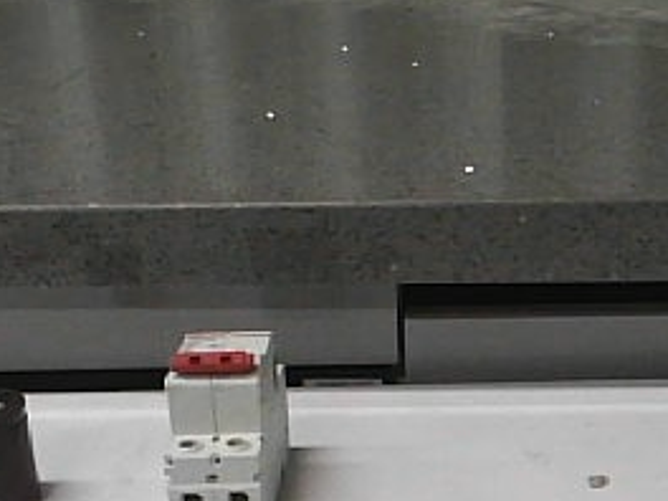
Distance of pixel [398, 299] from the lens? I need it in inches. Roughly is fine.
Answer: 23 in
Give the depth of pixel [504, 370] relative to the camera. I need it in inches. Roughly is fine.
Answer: 24 in
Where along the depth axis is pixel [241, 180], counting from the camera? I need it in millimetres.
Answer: 598 mm
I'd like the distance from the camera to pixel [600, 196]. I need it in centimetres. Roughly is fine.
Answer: 55 cm
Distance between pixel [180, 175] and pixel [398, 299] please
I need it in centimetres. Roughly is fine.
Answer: 12 cm
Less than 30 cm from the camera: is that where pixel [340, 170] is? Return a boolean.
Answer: False
